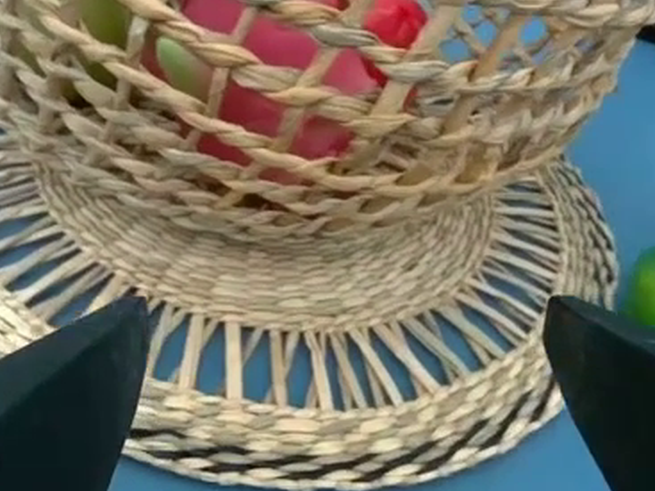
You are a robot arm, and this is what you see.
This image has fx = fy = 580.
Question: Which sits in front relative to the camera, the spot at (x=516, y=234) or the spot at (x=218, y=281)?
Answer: The spot at (x=218, y=281) is closest.

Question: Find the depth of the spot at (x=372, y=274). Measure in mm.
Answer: Close to 274 mm.

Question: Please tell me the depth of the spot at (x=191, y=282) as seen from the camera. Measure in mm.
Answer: Looks like 247 mm.

